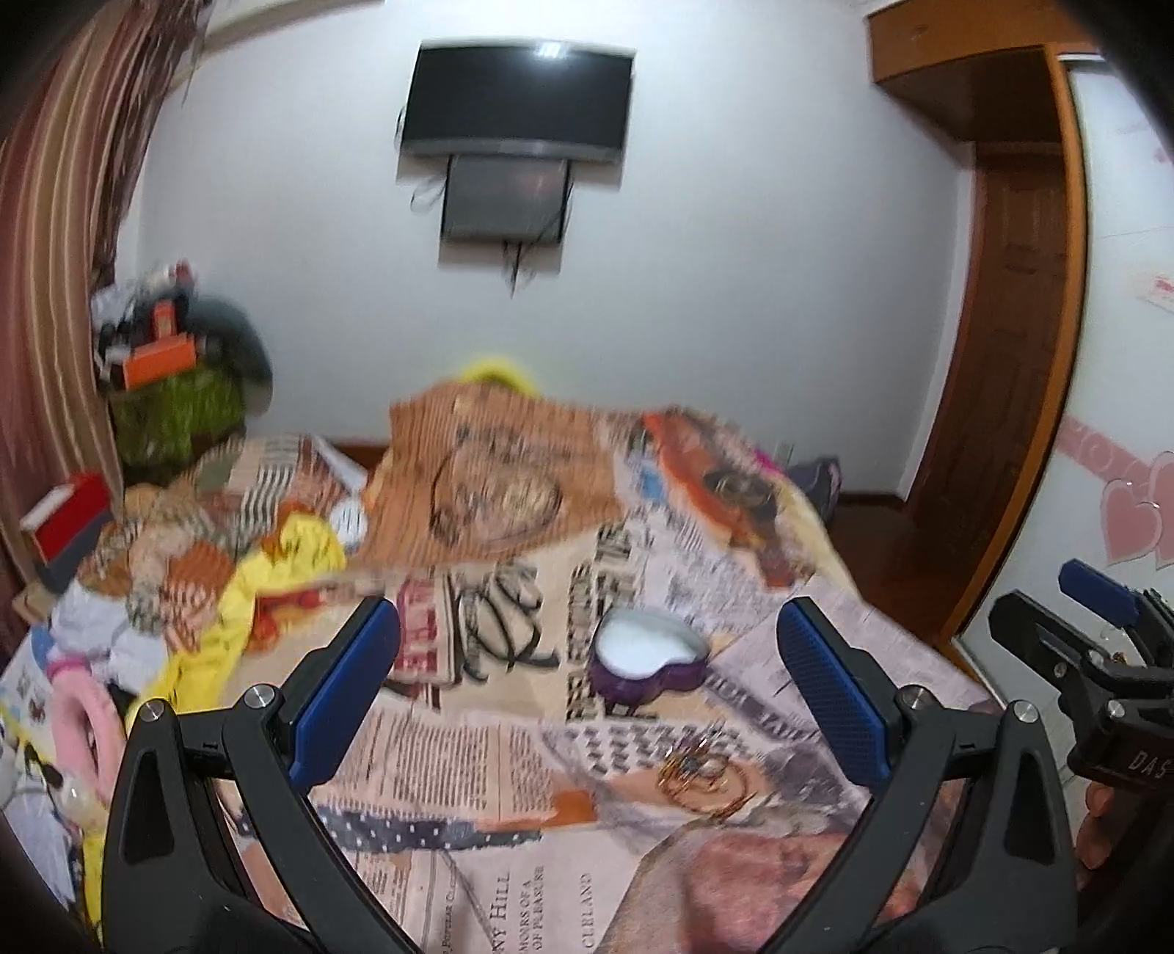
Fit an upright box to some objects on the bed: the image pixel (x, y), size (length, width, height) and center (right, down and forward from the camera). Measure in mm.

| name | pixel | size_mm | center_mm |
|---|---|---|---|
| purple heart-shaped box | [636, 656] | [95, 92, 32] | [51, 148, 345] |

